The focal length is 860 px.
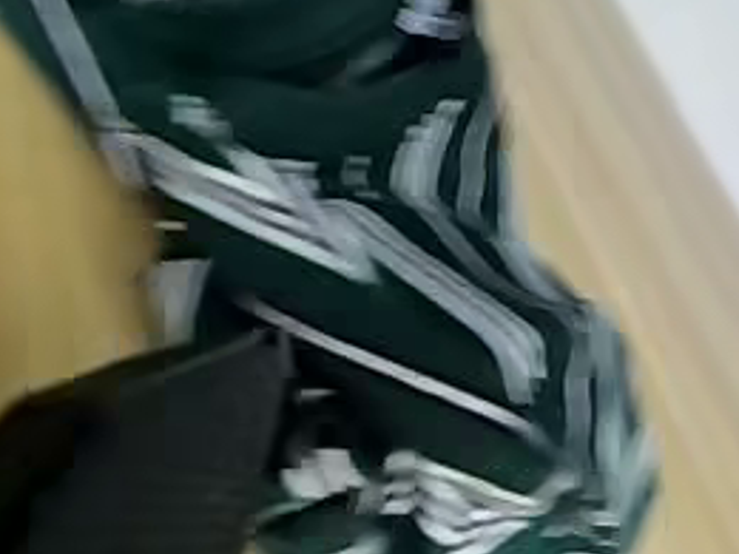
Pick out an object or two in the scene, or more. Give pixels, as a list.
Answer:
- T-shirt (288,274)

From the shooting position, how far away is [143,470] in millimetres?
71

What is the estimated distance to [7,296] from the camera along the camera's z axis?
21.7 centimetres

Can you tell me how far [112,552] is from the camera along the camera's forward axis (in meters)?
0.067

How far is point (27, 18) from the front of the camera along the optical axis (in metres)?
0.262

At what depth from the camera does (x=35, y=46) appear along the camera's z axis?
265 mm
